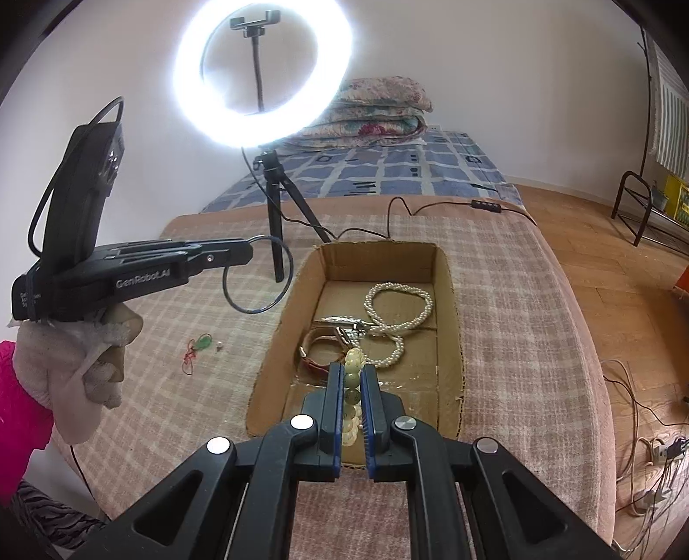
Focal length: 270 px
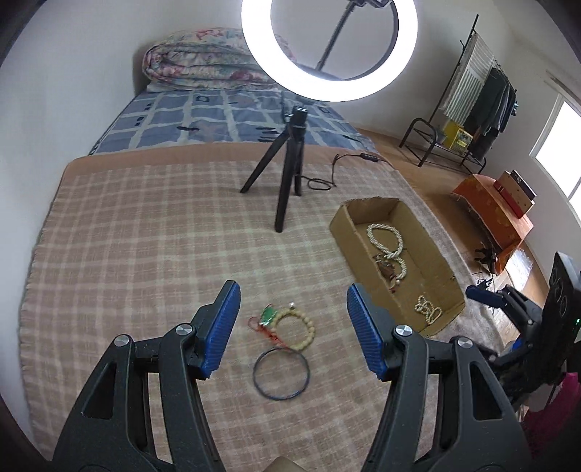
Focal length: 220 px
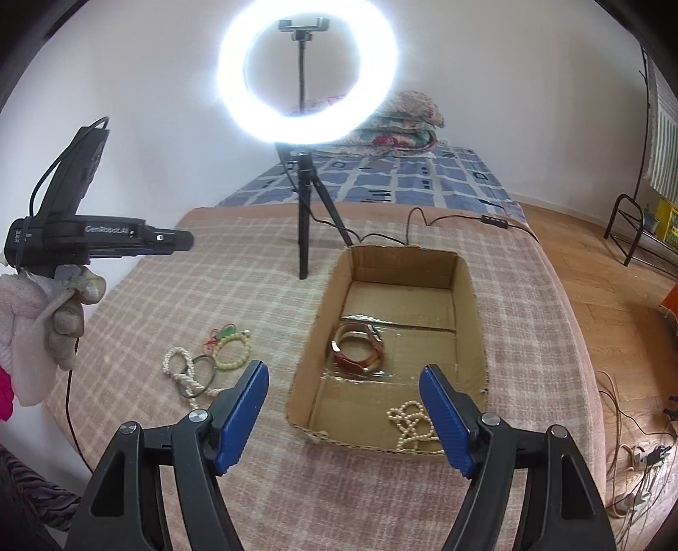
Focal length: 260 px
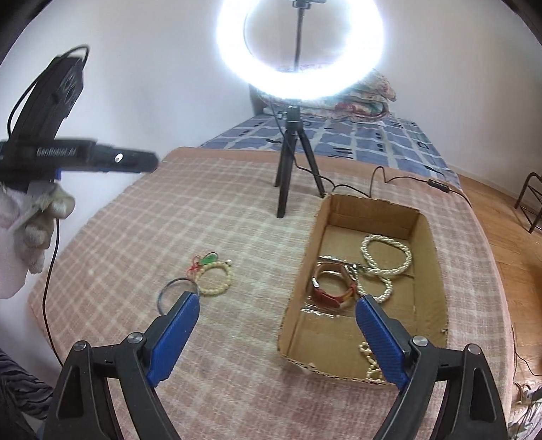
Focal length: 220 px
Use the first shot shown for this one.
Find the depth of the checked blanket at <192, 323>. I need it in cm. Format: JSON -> {"estimate_cm": 38}
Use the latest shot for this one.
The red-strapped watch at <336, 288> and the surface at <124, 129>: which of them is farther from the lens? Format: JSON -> {"estimate": "surface at <124, 129>"}
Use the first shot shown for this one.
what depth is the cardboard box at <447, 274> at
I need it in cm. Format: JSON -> {"estimate_cm": 28}
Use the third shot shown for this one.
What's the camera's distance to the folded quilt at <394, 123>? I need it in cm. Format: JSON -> {"estimate_cm": 94}
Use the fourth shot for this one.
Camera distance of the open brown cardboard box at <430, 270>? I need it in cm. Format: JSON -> {"estimate_cm": 23}
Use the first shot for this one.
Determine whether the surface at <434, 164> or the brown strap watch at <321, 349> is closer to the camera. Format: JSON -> {"estimate": "brown strap watch at <321, 349>"}
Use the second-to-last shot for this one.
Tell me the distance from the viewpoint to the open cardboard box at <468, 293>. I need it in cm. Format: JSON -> {"estimate_cm": 29}
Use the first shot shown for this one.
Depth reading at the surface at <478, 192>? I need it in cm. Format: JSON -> {"estimate_cm": 62}
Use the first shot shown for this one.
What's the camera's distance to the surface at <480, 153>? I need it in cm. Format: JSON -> {"estimate_cm": 93}
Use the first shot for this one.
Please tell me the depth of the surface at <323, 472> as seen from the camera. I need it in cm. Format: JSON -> {"estimate_cm": 6}
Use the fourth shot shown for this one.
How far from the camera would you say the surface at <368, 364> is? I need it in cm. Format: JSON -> {"estimate_cm": 18}
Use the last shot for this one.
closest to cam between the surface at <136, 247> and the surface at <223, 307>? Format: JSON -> {"estimate": "surface at <223, 307>"}
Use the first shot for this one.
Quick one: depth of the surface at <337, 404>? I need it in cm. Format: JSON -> {"estimate_cm": 9}
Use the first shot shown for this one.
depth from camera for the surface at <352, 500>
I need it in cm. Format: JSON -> {"estimate_cm": 18}
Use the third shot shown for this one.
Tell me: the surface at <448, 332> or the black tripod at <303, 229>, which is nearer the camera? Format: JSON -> {"estimate": "surface at <448, 332>"}
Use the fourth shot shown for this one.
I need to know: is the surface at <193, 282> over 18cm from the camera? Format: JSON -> {"estimate": true}
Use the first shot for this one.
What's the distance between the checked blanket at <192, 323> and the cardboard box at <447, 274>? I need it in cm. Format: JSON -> {"estimate_cm": 38}
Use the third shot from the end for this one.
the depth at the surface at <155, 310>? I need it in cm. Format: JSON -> {"estimate_cm": 24}
